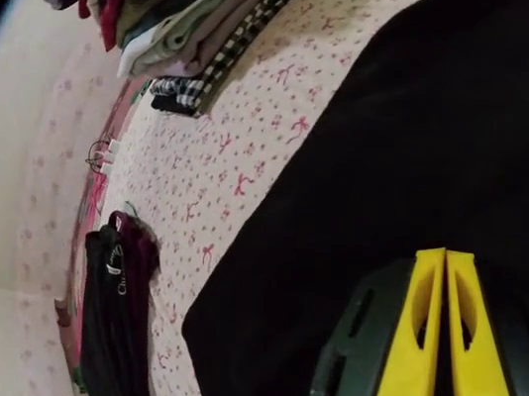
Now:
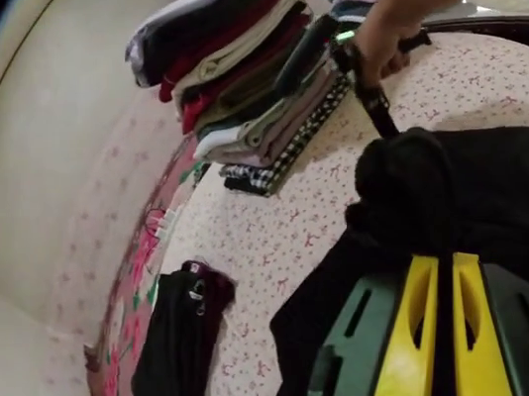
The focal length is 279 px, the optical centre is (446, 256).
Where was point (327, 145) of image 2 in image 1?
[278, 38]
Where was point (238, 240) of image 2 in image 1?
[163, 180]
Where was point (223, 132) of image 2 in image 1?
[140, 37]
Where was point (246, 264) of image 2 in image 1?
[169, 217]
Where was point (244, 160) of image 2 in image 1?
[168, 71]
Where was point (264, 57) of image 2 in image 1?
out of view
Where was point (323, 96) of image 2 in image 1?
out of view
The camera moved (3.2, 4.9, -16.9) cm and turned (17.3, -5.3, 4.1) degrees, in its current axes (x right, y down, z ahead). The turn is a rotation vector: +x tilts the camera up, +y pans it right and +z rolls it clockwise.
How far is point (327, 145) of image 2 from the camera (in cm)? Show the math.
Match in image 1: (278, 38)
Lens distortion: too large to triangulate
Estimated depth ≈ 57.0 cm
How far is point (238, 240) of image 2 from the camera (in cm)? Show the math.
Match in image 1: (163, 180)
Lens distortion: too large to triangulate
Estimated depth ≈ 55.2 cm
